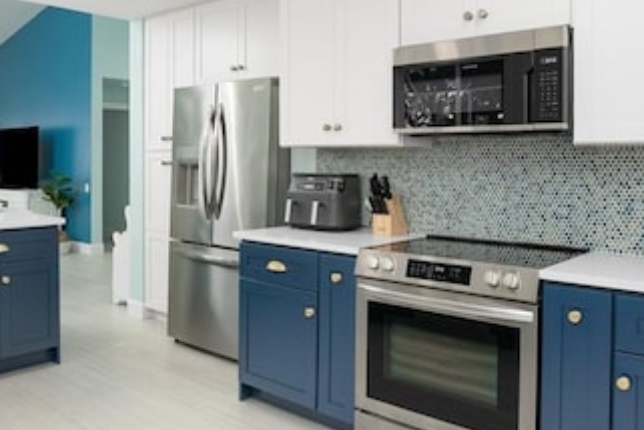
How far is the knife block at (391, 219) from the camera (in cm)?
332.6
